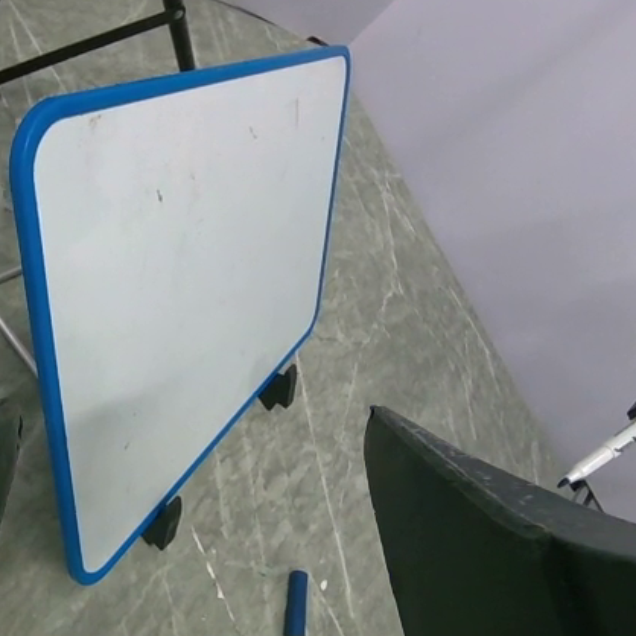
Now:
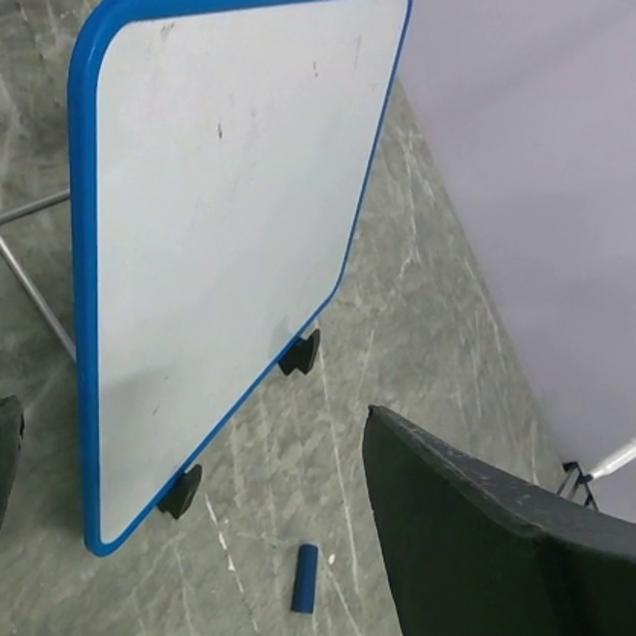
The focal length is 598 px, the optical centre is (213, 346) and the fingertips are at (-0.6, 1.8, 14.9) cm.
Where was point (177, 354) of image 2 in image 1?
[145, 392]
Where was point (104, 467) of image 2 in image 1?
[79, 499]
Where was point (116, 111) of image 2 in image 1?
[54, 192]
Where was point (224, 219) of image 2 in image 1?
[176, 271]
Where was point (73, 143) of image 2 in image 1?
[19, 220]
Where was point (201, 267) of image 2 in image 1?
[159, 313]
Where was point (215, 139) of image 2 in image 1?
[155, 203]
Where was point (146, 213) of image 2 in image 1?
[95, 272]
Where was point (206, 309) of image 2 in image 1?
[169, 351]
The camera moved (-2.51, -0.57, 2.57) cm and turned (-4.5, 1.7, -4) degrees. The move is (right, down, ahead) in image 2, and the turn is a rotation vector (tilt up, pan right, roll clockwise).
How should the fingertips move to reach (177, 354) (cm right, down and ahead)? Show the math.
Match in image 1: (145, 392)
Lens distortion: small
With the camera's turn undone = (145, 392) rotated by (4.5, -1.7, 4) degrees = (126, 340)
Parallax in x = 126 - 177 = -51 px
Pixels from centre = 126 - 213 = -87 px
Depth = (focal length * move right - pixels from centre * move ahead) / parallax = (598 * (-2.51) - (-87) * 2.57) / (-51) = (-1500.98 - (-223.59)) / (-51) = -1277.39 / (-51) = 25.0 cm
Right of the camera = (x - centre x) * depth / focal length = (177 - 213) * 25.0 / 598 = -1.5 cm
Down from the camera = (y - centre y) * depth / focal length = (354 - 346) * 25.0 / 598 = 0.3 cm
From the fingertips = (right, down, depth) - fingertips = (-1.5, 0.3, 25.0) - (-0.6, 1.8, 14.9) = (-0.9, -1.5, 10.1) cm
Would closing now pinch that exact spot? no
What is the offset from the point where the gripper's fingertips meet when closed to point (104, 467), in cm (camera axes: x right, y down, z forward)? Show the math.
Match in image 1: (79, 499)
Lens distortion: small
With the camera's turn undone = (79, 499) rotated by (4.5, -1.7, 4) degrees = (54, 441)
Parallax in x = 54 - 104 = -50 px
Pixels from centre = 54 - 213 = -159 px
Depth = (focal length * move right - pixels from centre * move ahead) / parallax = (598 * (-2.51) - (-159) * 2.57) / (-50) = (-1500.98 - (-408.63)) / (-50) = -1092.35 / (-50) = 21.8 cm
Right of the camera = (x - centre x) * depth / focal length = (104 - 213) * 21.8 / 598 = -4.0 cm
Down from the camera = (y - centre y) * depth / focal length = (467 - 346) * 21.8 / 598 = 4.4 cm
From the fingertips = (right, down, depth) - fingertips = (-4.0, 4.4, 21.8) - (-0.6, 1.8, 14.9) = (-3.4, 2.6, 6.9) cm
Would closing now pinch that exact spot? no
